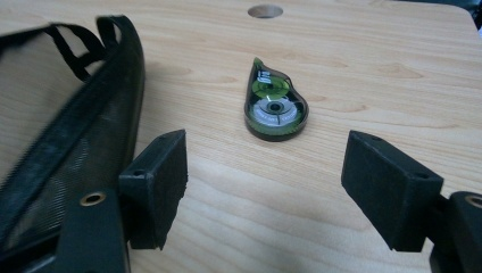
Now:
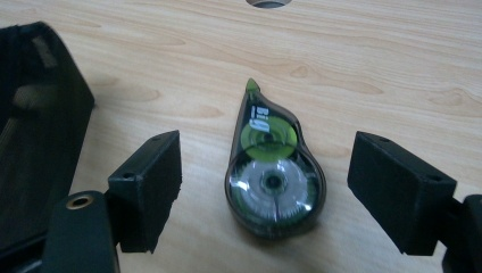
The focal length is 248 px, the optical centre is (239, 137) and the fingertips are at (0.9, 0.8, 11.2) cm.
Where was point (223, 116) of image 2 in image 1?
[237, 81]
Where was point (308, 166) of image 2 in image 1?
[297, 99]
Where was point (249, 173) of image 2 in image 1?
[259, 104]
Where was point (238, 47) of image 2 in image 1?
[245, 42]
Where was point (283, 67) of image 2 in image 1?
[278, 53]
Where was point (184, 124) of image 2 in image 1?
[211, 86]
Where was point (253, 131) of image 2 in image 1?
[260, 83]
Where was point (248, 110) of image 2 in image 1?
[256, 73]
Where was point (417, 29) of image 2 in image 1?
[372, 29]
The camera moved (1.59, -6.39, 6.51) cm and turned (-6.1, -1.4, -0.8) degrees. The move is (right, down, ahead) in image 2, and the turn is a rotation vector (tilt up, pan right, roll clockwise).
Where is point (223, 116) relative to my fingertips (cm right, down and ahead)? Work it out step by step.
In image 1: (237, 81)
Lens distortion: small
With the camera's turn undone = (237, 81) rotated by (6.1, 1.4, 0.8) degrees = (244, 52)
Disparity in y = 52 - 116 = -64 px
Pixels from centre = 52 - 137 = -85 px
Depth = (focal length * move down - pixels from centre * move ahead) / disparity = (248 * (-6.39) - (-85) * 6.51) / (-64) = (-1584.72 - (-553.35)) / (-64) = -1031.37 / (-64) = 16.1 cm
Right of the camera = (x - centre x) * depth / focal length = (223 - 239) * 16.1 / 248 = -1.0 cm
Down from the camera = (y - centre y) * depth / focal length = (116 - 137) * 16.1 / 248 = -1.4 cm
Offset = (right, down, depth) - fingertips = (-1.0, -1.4, 16.1) - (0.9, 0.8, 11.2) = (-1.9, -2.2, 4.9) cm
If I closed now, would that point be between the fingertips? no
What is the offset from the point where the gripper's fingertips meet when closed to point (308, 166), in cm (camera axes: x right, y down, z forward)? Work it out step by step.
In image 1: (297, 99)
Lens distortion: small
With the camera's turn undone = (297, 99) rotated by (6.1, 1.4, 0.8) degrees = (306, 72)
Disparity in y = 72 - 166 = -94 px
Pixels from centre = 72 - 137 = -65 px
Depth = (focal length * move down - pixels from centre * move ahead) / disparity = (248 * (-6.39) - (-65) * 6.51) / (-94) = (-1584.72 - (-423.15)) / (-94) = -1161.57 / (-94) = 12.4 cm
Right of the camera = (x - centre x) * depth / focal length = (308 - 239) * 12.4 / 248 = 3.5 cm
Down from the camera = (y - centre y) * depth / focal length = (166 - 137) * 12.4 / 248 = 1.5 cm
Offset = (right, down, depth) - fingertips = (3.5, 1.5, 12.4) - (0.9, 0.8, 11.2) = (2.6, 0.7, 1.2) cm
If I closed now, would that point be between the fingertips? maybe
